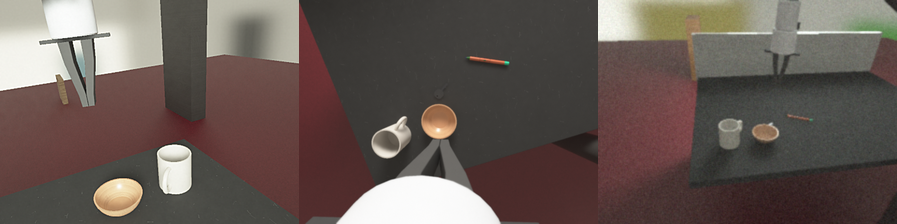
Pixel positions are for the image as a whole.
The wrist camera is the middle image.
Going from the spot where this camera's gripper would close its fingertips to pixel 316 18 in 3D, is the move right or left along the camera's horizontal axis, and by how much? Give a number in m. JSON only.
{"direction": "left", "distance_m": 0.379}

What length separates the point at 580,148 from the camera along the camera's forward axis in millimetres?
444

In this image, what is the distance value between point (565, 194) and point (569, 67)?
1.187 metres

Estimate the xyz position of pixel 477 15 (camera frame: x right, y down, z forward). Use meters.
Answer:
(0.082, -0.269, 0.363)

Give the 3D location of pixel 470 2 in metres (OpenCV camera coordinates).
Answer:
(0.060, -0.303, 0.361)

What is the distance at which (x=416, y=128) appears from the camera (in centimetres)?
40.4

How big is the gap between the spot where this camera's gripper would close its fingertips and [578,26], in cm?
49.7

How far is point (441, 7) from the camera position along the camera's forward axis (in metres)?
0.365

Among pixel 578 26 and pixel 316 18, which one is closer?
pixel 578 26

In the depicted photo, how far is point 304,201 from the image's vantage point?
3.766ft

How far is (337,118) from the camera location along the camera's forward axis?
105.6 cm

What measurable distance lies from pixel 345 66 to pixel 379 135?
241mm

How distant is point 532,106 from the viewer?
38.1 centimetres

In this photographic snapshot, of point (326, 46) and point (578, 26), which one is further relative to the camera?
point (326, 46)

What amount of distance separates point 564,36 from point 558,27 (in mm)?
31

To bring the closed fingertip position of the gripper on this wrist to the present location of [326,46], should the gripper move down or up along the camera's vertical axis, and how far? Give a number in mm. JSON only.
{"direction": "up", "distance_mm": 243}

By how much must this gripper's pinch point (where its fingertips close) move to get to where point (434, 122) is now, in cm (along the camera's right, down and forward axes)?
(-3.2, -1.5, 22.8)

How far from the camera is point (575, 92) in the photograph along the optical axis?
1.221ft

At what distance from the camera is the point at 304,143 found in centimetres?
109.1

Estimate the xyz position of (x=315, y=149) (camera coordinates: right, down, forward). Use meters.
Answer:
(-1.118, 0.319, 1.092)

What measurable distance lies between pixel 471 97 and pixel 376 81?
0.290 meters

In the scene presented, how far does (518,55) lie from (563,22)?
14.3 centimetres

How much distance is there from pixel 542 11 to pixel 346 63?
0.580 m

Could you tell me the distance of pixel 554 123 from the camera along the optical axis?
38.4 centimetres
